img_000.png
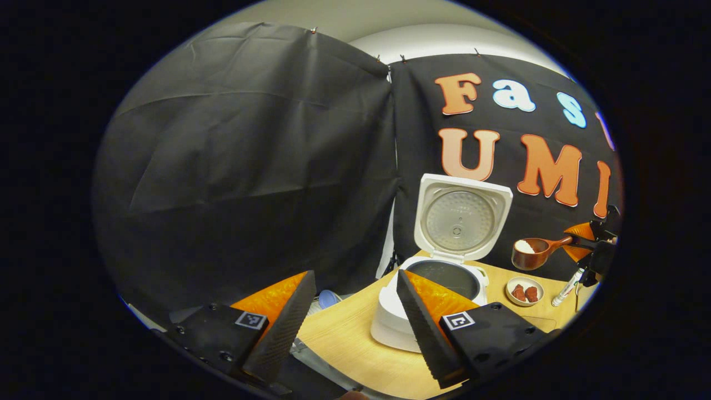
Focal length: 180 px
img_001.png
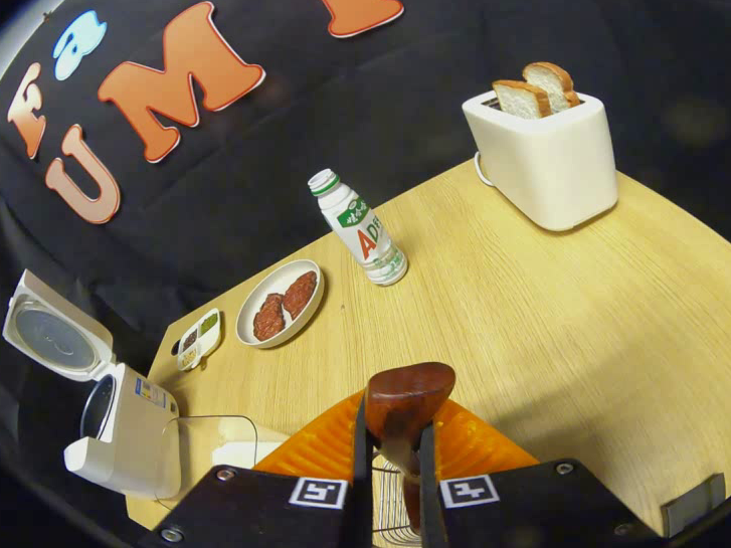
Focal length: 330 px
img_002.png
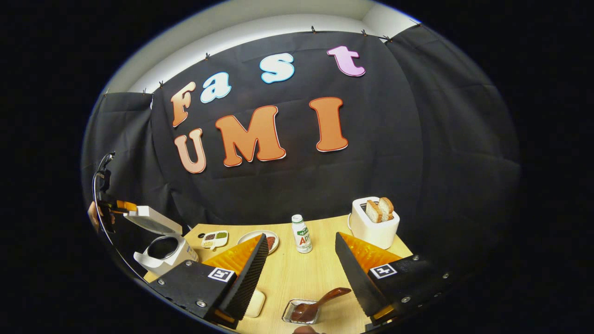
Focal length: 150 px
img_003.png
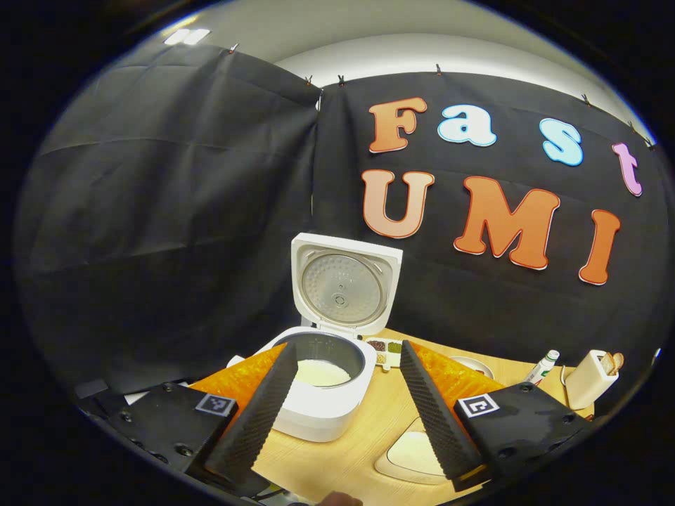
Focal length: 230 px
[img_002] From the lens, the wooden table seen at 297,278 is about 36.3 cm away.
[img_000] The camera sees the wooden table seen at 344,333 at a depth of 33.0 cm.
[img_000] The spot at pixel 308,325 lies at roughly 34.7 cm from the camera.
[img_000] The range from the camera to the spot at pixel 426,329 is 6.5 cm.
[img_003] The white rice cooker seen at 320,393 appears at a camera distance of 28.8 cm.
